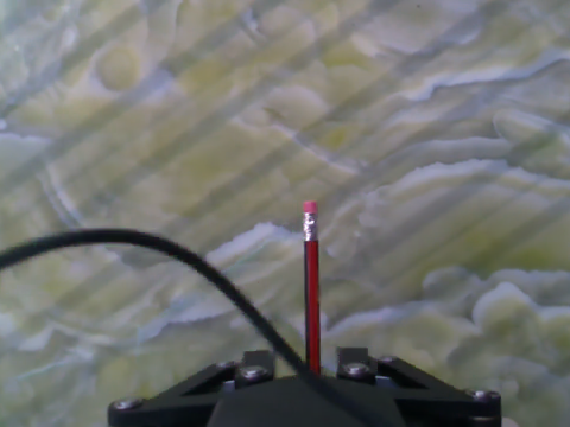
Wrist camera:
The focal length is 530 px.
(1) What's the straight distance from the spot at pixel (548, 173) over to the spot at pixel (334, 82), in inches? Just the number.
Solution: 5.4
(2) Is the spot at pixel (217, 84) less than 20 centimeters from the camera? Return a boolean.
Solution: false
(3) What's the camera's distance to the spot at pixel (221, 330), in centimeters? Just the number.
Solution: 32.7
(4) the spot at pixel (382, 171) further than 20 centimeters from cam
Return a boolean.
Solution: true
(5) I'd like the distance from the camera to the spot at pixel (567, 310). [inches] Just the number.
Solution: 12.1
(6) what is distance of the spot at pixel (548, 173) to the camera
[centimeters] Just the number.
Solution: 30.6
